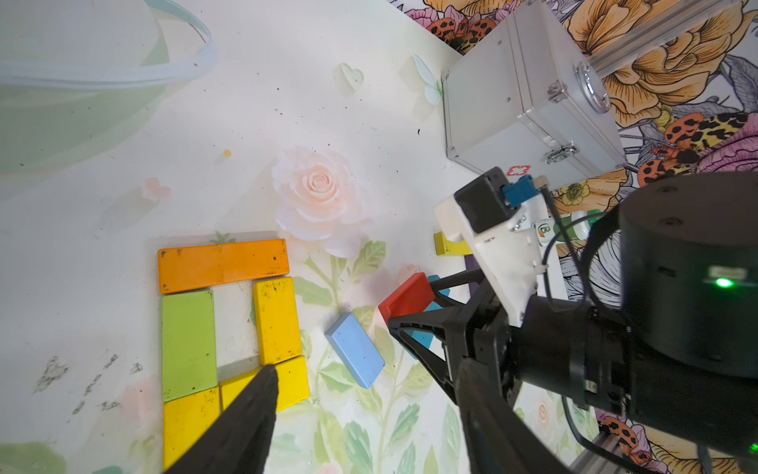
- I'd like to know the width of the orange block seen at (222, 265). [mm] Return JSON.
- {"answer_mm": 28}
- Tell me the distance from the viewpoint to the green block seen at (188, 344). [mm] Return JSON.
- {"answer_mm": 176}
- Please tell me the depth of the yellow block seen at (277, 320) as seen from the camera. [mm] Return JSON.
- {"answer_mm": 210}
